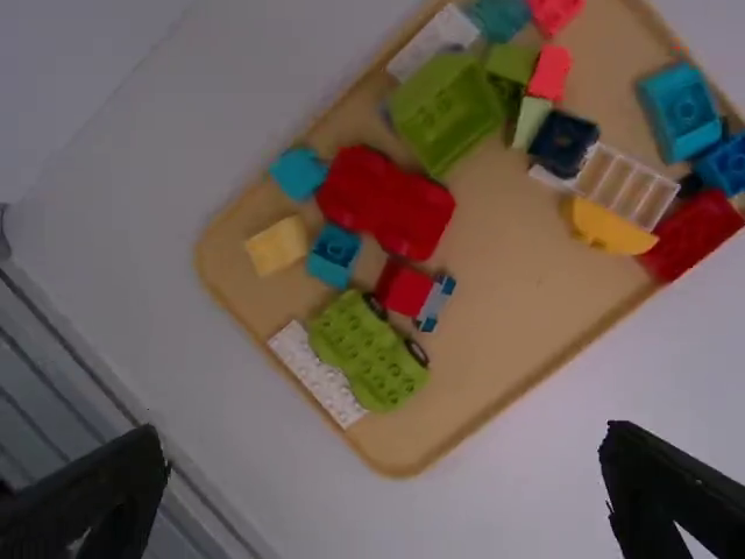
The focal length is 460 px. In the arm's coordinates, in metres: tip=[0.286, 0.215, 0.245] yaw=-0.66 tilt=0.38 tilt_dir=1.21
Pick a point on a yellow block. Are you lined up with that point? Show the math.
Yellow block: at (276, 246)
Where the gripper would land: (423, 298)
Error right in the picture ≈ -0.113 m
Error up in the picture ≈ 0.040 m
Picture right, in the arm's axes = (cos(yaw), sin(yaw)) = (cos(-0.66), sin(-0.66)) = (0.790, -0.613)
Picture up, in the arm's axes = (-sin(yaw), cos(yaw)) = (0.613, 0.790)
Move = error right · picture right + error up · picture up = -0.113 · (0.790, -0.613) + 0.040 · (0.613, 0.790) = (-0.065, 0.101) m
New position = tip + move = (0.286, 0.215) + (-0.065, 0.101) = (0.221, 0.316) m
Length of the move = √((-0.065)² + 0.101²) = 0.120 m
Lined up (within 0.02 m)? 0.120 ≥ 0.02, so no
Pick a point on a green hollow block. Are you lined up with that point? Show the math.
Green hollow block: at (445, 111)
Where the gripper would land: (423, 298)
Error right in the picture ≈ 0.015 m
Error up in the picture ≈ 0.134 m
Picture right, in the arm's axes = (cos(yaw), sin(yaw)) = (cos(-0.66), sin(-0.66)) = (0.790, -0.613)
Picture up, in the arm's axes = (-sin(yaw), cos(yaw)) = (0.613, 0.790)
Move = error right · picture right + error up · picture up = 0.015 · (0.790, -0.613) + 0.134 · (0.613, 0.790) = (0.094, 0.097) m
New position = tip + move = (0.286, 0.215) + (0.094, 0.097) = (0.380, 0.312) m
Length of the move = √(0.094² + 0.097²) = 0.135 m
Lined up (within 0.02 m)? 0.135 ≥ 0.02, so no
